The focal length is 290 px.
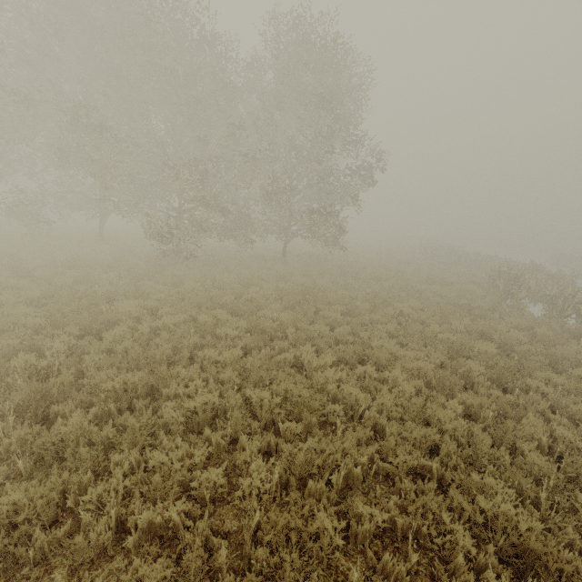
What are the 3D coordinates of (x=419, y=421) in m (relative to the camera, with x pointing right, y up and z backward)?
(2.48, -2.51, -5.60)

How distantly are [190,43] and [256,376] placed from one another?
56.8 feet

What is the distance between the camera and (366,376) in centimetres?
673

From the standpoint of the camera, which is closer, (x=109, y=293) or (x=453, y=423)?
(x=453, y=423)

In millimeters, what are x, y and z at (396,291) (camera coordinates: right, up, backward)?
(5555, -24, -15391)

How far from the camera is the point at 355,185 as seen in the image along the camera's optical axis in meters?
18.2

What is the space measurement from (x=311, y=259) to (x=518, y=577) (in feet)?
65.1

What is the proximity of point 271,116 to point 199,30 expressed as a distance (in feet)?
16.4

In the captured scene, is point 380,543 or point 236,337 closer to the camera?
point 380,543

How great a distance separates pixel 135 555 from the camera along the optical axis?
3246 mm

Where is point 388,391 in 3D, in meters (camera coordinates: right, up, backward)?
(2.22, -2.28, -6.61)

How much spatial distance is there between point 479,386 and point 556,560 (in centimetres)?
390

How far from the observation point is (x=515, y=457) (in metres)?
5.25

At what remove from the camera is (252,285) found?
13828 millimetres

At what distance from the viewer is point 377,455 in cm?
463

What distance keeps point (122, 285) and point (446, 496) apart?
12229 mm

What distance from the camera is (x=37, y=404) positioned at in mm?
4871

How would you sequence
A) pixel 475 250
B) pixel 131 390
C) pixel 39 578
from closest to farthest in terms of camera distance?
pixel 39 578 < pixel 131 390 < pixel 475 250

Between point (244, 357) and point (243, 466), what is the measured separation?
3.15 m

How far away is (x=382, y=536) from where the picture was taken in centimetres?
372

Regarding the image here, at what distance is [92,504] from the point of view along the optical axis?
12.3ft

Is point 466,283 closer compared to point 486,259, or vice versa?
point 466,283

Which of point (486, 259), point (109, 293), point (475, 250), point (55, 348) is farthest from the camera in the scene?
point (475, 250)
